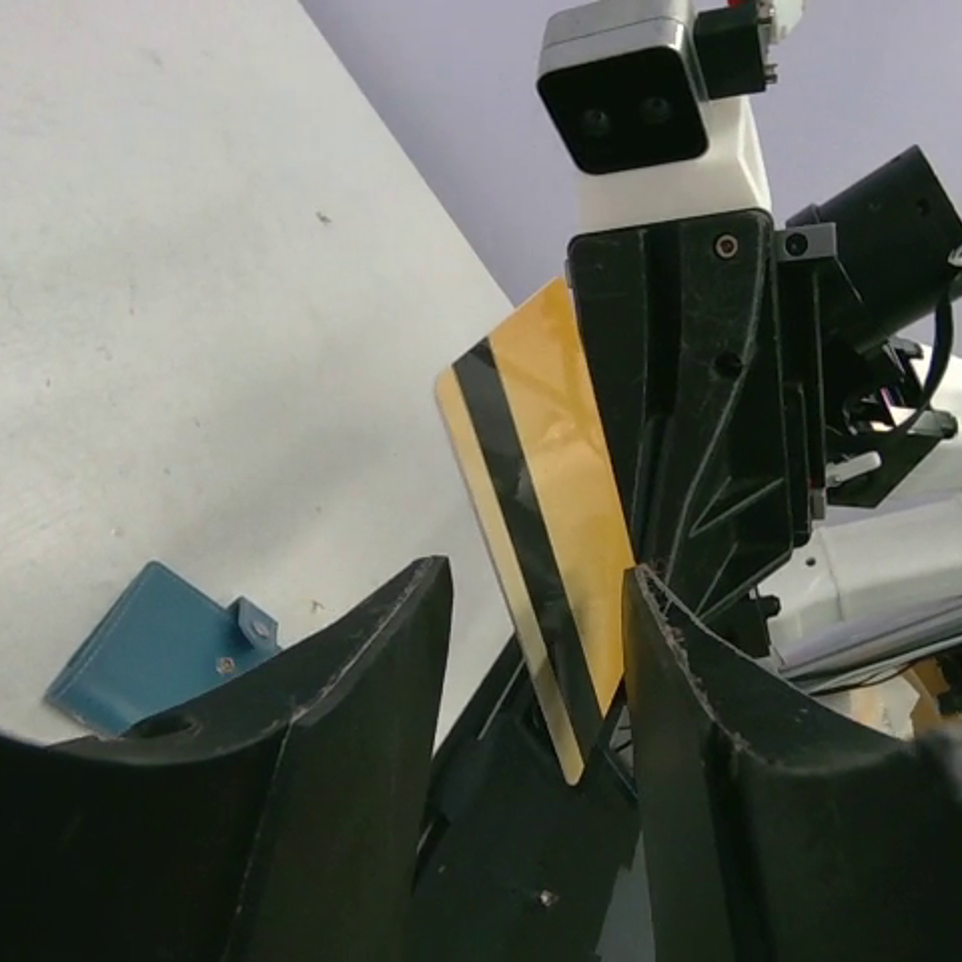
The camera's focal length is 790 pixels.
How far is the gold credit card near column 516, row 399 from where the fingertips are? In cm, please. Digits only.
3.6

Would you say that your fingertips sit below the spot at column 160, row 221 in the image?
yes

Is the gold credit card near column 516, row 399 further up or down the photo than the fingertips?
up

